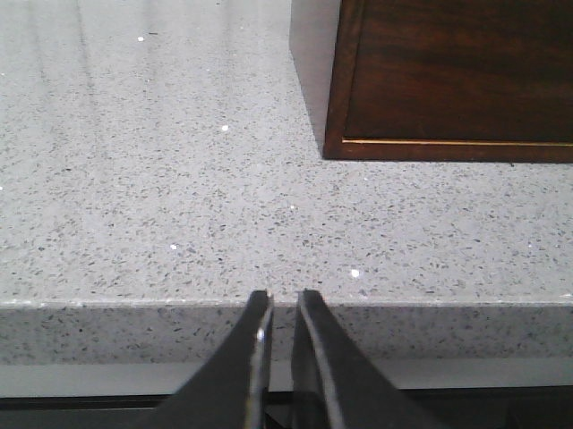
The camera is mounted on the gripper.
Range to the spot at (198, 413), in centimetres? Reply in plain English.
The depth of the spot at (198, 413) is 6.3 cm.

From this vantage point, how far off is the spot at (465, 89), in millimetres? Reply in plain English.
The spot at (465, 89) appears at a camera distance of 259 mm.

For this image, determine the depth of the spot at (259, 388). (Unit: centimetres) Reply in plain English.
Looking through the camera, the spot at (259, 388) is about 7.2 cm away.

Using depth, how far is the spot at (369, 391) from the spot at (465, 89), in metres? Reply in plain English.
The real-world distance between the spot at (369, 391) and the spot at (465, 89) is approximately 0.229 m.

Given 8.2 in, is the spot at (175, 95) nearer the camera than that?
nope

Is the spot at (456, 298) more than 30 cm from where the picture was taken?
nope

